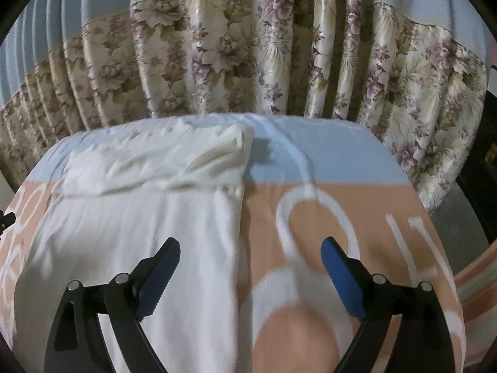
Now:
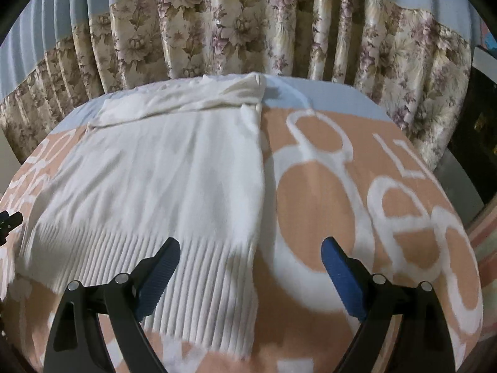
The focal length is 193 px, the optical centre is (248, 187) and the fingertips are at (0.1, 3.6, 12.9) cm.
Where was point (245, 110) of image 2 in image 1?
[218, 203]
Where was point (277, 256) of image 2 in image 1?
out of view
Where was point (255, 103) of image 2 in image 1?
[233, 184]
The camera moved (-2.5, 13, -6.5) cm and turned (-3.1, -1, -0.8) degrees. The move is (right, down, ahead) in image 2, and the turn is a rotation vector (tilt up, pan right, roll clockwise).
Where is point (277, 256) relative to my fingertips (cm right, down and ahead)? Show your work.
Match in image 1: out of view, so can't triangulate
Depth by eye ≈ 14.8 cm
Right of the camera ≈ 2.3 cm
Down from the camera ≈ 5.5 cm
Offset = (right, down, depth) - fingertips = (2.3, 5.5, 14.8) - (0.1, 3.6, 12.9) = (2.2, 1.9, 1.9) cm
Between the fingers? no
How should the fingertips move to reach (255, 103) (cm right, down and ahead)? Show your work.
Match in image 1: (233, 184)
Lens distortion: too large to triangulate
Depth by eye ≈ 31.1 cm
Right of the camera ≈ 1.1 cm
Down from the camera ≈ -14.6 cm
Offset = (right, down, depth) - fingertips = (1.1, -14.6, 31.1) - (0.1, 3.6, 12.9) = (1.0, -18.2, 18.2) cm
Between the fingers? no
